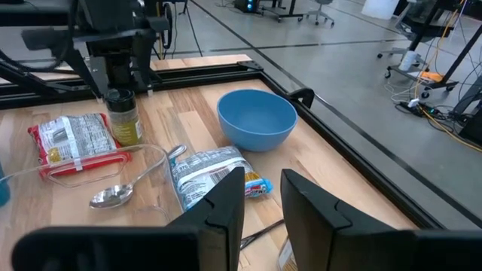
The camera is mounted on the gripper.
If this photo were mirrored top-to-bottom, would the ramen packet at (x=199, y=172) appear on the right or left of the red-and-white snack packet at (x=74, y=136)? Answer: right
Hit the steel spoon at (x=111, y=198) sideways toward the farthest side edge of the frame. Which way is that, right or left? Answer: right
Listing the steel spoon at (x=111, y=198) and the ramen packet at (x=199, y=172) by position from left to right, someone accidentally reversed the order. Which ended up first, the ramen packet at (x=199, y=172) or the steel spoon at (x=111, y=198)? Answer: the ramen packet
